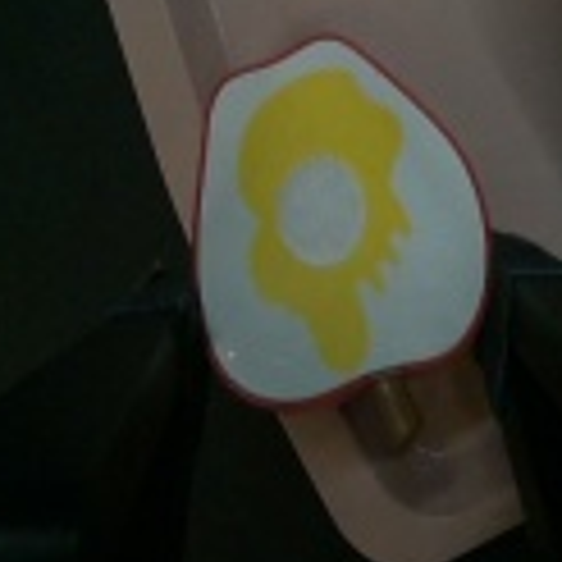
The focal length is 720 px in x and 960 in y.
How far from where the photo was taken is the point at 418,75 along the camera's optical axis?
5.83 inches

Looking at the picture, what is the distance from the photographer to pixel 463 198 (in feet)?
0.40

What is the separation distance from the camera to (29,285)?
18.2 cm

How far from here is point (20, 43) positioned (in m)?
0.17

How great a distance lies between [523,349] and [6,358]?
0.13m

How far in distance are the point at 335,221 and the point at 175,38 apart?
0.05m

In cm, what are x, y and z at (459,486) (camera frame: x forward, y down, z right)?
(15.8, 3.3, 3.9)

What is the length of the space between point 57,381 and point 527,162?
99 millimetres

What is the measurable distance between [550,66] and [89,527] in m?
0.11

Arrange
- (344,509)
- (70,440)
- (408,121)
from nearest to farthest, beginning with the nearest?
(70,440) < (408,121) < (344,509)

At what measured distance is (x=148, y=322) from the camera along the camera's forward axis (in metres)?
0.11

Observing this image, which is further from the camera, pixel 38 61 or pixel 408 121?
pixel 38 61

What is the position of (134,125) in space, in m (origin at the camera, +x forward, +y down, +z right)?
(0.170, -0.028, -0.035)

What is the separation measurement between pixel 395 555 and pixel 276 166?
2.95 inches

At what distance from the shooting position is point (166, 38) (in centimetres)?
14.7

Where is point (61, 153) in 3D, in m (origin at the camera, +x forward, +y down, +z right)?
(0.175, -0.024, -0.053)

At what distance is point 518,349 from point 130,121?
0.10m

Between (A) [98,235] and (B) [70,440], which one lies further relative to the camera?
(A) [98,235]

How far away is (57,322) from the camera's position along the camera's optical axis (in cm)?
18.1

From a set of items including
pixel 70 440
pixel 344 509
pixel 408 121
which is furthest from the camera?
pixel 344 509

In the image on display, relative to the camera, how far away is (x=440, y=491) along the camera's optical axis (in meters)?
0.16

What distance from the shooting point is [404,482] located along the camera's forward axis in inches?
6.30

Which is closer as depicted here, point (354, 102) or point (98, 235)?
point (354, 102)
